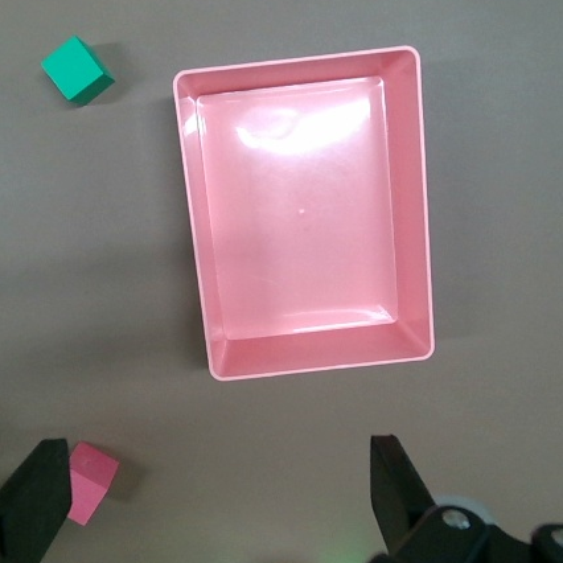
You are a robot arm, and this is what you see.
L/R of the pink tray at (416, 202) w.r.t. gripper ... right
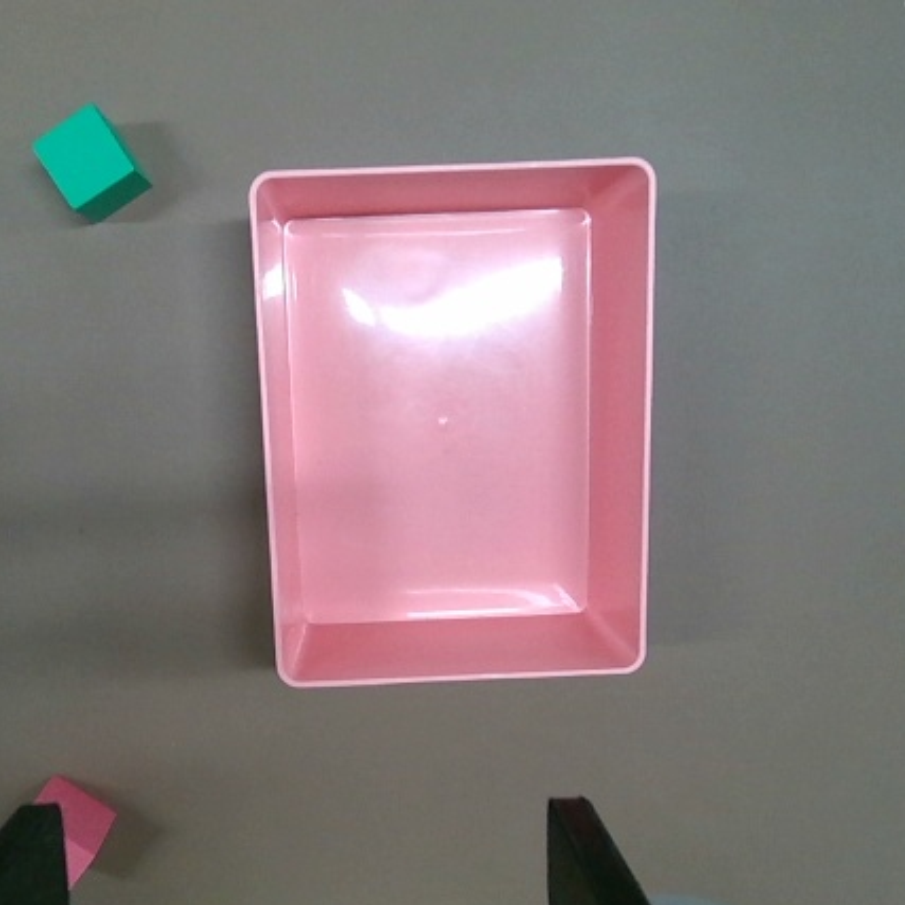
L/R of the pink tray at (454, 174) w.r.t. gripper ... right
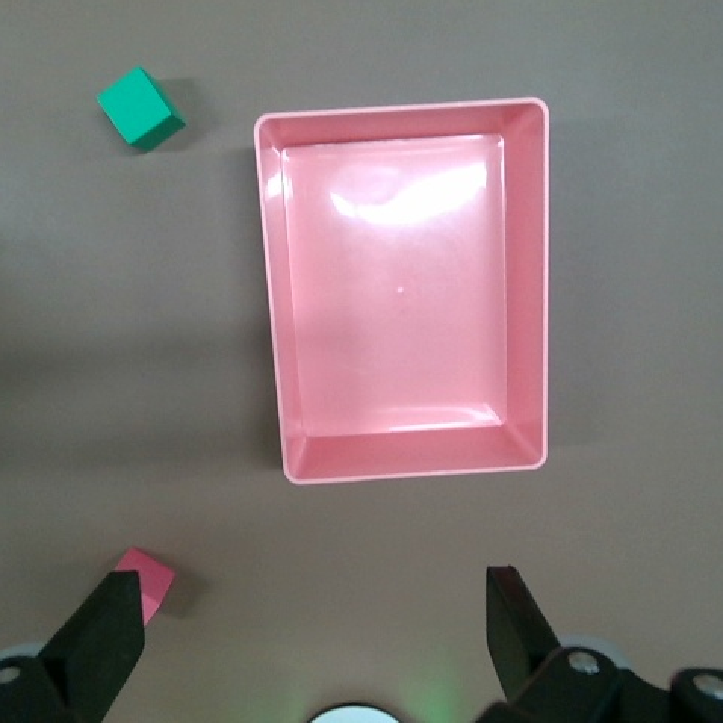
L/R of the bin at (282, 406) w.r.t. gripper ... left
